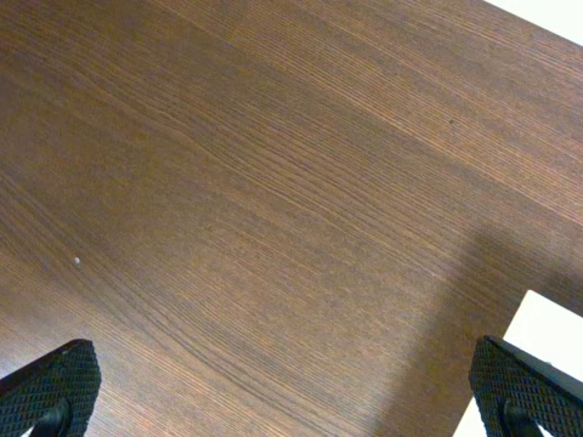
camera to the spot at pixel [21, 175] distance pls
I need it in m. No need to be exact. 0.37 m
camera to the spot at pixel [196, 253] distance pls
I need it in m. No need to be exact. 0.36 m
camera to the spot at pixel [350, 250] distance pls
I need it in m. No need to be exact. 0.35 m
camera to the spot at pixel [51, 336] distance pls
I need it in m. No need to be exact. 0.36 m
camera to the spot at pixel [271, 279] distance pls
I need it in m. No need to be exact. 0.35 m
camera to the spot at pixel [50, 68] distance pls
I need it in m. No need to be exact. 0.39 m
In the actual world, the spot at pixel [21, 175] is how far from the spot at pixel [343, 276], in m? No need to be exact. 0.32 m
I want to know how far the spot at pixel [350, 250] is from the spot at pixel [51, 336]. I need it in m. No need to be exact. 0.28 m
